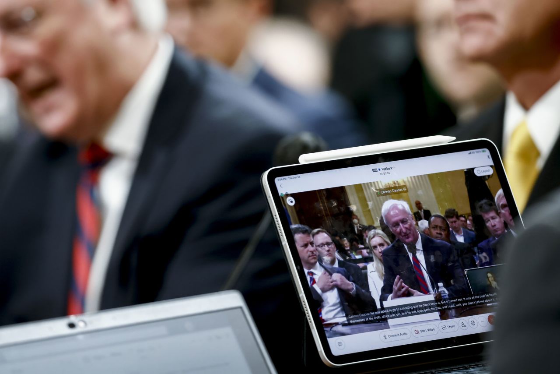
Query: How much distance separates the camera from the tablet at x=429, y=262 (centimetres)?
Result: Approx. 130.2 centimetres
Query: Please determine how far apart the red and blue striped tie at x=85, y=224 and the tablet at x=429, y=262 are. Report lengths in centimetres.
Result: Approx. 72.5 centimetres
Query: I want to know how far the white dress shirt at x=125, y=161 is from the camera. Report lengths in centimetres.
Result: Approx. 190.7 centimetres
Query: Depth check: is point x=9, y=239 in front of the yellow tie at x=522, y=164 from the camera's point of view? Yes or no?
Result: No
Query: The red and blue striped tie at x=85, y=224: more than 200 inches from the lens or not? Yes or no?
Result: No
